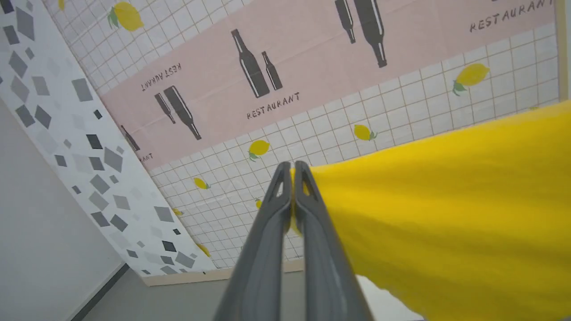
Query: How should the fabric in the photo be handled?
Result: It should be gripped firmly and moved slowly, so that it neither slips nor catches on anything.
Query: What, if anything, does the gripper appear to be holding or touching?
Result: The gripper appears to be holding a corner of a piece of yellow fabric between its finger tips.
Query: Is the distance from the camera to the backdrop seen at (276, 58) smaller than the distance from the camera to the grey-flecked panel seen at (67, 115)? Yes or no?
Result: Yes
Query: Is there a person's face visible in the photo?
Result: No, there is no person's face visible in the photo.
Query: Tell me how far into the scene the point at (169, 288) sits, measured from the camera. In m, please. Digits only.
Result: 1.103
